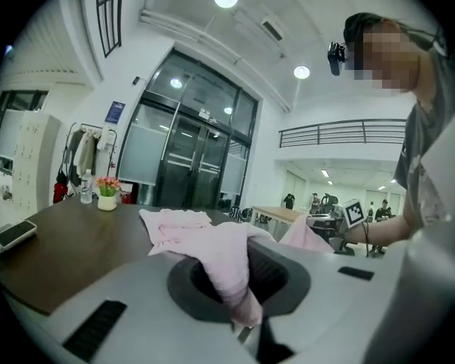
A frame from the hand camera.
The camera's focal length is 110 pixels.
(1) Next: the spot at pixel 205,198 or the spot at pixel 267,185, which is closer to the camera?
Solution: The spot at pixel 205,198 is the nearer one.
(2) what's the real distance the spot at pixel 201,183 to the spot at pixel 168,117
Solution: Just about 6.1 ft.
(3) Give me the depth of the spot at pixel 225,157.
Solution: The spot at pixel 225,157 sits about 10.8 ft away.
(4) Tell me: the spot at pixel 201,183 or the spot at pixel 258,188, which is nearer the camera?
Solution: The spot at pixel 201,183 is in front.
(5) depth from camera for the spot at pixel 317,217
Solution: Close to 0.9 ft.
